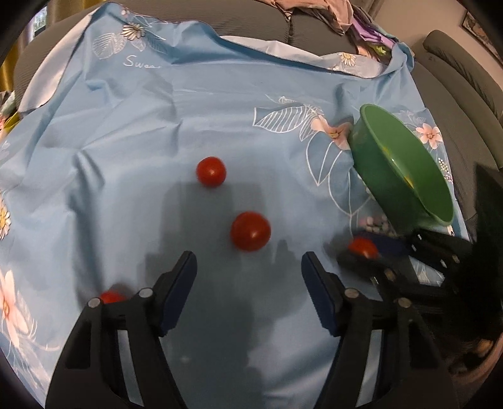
How about the red tomato at <250, 229>, does it exceed 0.5 inches across?
=> yep
depth of the red tomato at <250, 229>
(Unit: inches) Roughly is fine.
=> around 6 inches
How much is the distance from the green bowl at <393, 164> to the red tomato at <250, 229>? (Unit: inches) Roughly is fine.
=> around 6 inches
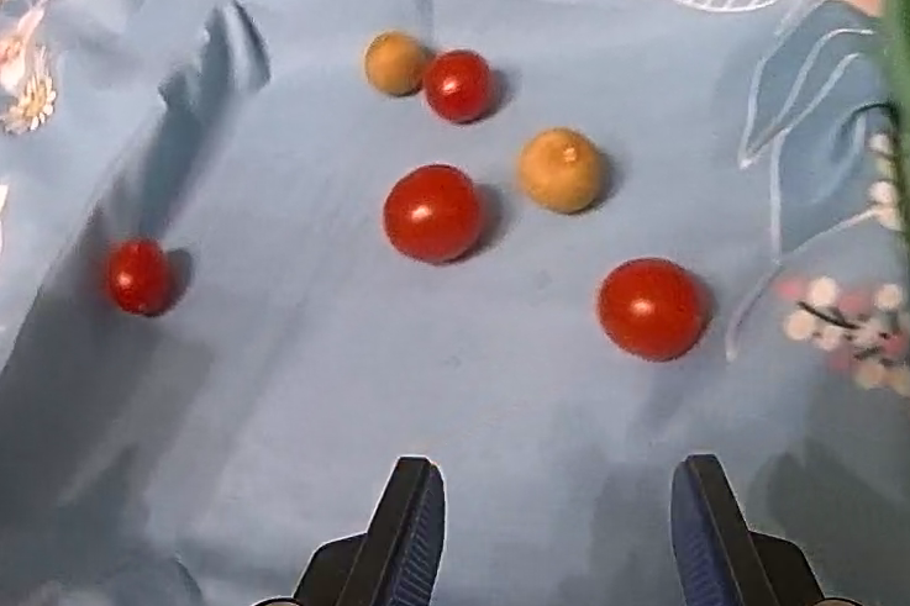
depth of the red tomato at <434, 211>
(Unit: inches) Roughly is fine.
=> around 9 inches
